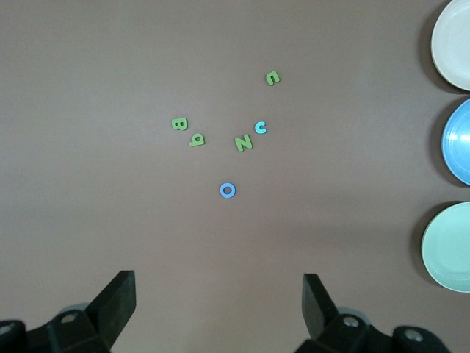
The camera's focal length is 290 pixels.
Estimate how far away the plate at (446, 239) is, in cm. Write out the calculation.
True size ~ 16.5 cm
Opposite edges: (445, 209), (445, 287)
Size in pixels = 287 - 209 = 78 px
Distance from the camera = focal length * true size / size in pixels = 290 * 16.5 / 78 = 61.3 cm
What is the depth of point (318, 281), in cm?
14.0
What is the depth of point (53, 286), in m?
0.664
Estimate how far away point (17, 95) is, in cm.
62.4
